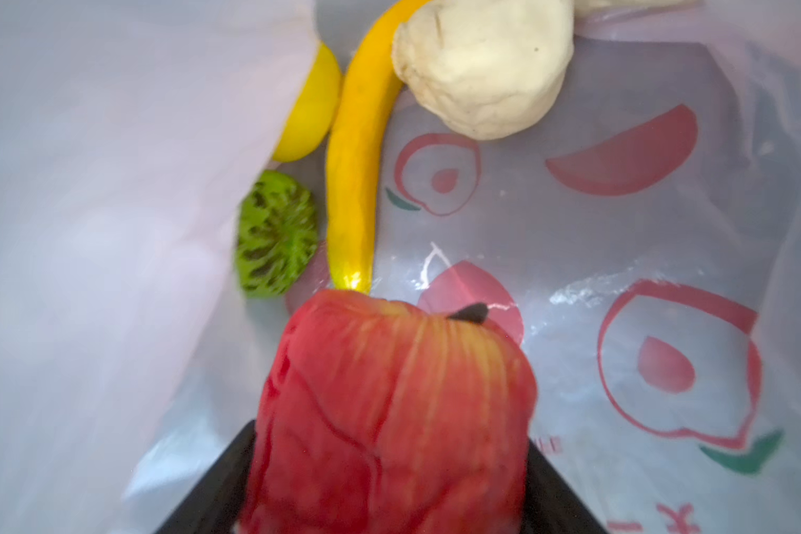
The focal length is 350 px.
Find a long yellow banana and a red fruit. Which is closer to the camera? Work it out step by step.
Long yellow banana: pixel (355, 151), depth ≈ 19.6 cm
Red fruit: pixel (395, 413), depth ≈ 6.7 cm
Comparison: 6.7 < 19.6
Closer: red fruit
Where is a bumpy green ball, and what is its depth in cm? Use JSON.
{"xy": [277, 243], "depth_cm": 19.0}
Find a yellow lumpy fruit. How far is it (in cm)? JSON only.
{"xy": [309, 111], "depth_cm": 18.9}
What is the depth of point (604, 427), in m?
0.171
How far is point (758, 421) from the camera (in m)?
0.153
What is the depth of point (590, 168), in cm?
17.9
